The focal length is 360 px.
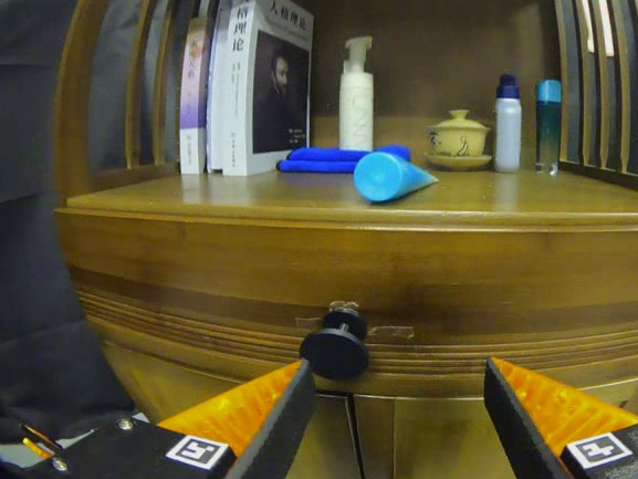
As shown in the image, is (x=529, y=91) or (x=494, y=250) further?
(x=529, y=91)

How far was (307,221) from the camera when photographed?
7.99 inches

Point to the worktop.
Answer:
(566, 197)

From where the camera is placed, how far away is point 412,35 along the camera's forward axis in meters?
0.456

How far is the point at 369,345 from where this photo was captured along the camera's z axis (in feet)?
0.690

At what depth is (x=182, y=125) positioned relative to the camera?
420 mm

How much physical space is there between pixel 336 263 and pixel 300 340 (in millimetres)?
66

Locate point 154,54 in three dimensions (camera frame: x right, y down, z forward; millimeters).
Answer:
(-221, -250, 362)

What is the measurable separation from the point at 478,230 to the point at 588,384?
0.163 meters

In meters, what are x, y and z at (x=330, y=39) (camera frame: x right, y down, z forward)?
(0.001, -0.357, 0.489)

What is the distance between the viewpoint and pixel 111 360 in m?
0.308

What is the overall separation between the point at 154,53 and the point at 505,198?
0.435 metres

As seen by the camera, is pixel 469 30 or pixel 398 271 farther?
pixel 469 30

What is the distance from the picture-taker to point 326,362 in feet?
0.602

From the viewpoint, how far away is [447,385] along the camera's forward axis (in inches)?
8.14

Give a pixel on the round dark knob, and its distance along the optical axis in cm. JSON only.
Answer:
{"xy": [335, 346], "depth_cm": 17.9}

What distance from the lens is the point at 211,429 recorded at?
0.323 ft

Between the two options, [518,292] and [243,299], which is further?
[243,299]

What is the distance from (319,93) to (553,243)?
45.8 cm
